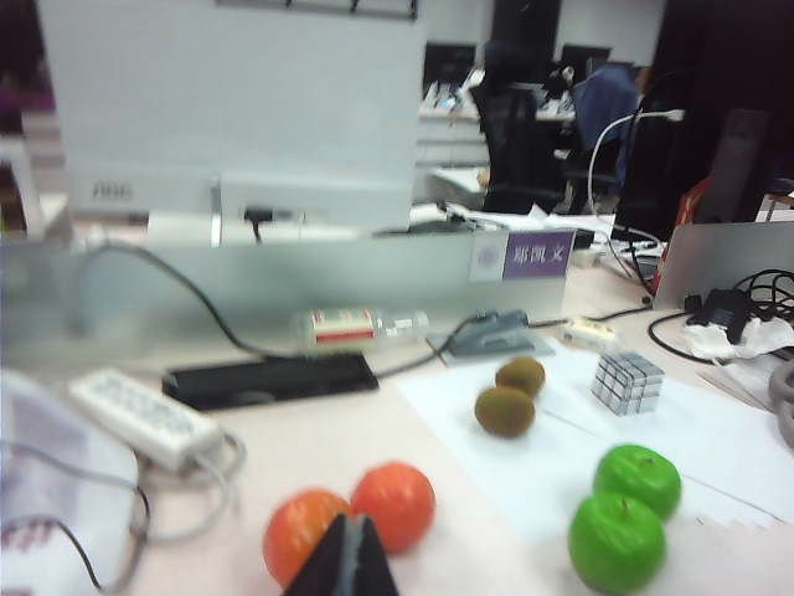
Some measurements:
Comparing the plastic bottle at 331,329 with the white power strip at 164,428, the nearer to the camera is the white power strip.
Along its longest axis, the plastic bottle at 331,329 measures 194 millimeters.
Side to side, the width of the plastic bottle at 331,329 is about 55 millimeters.
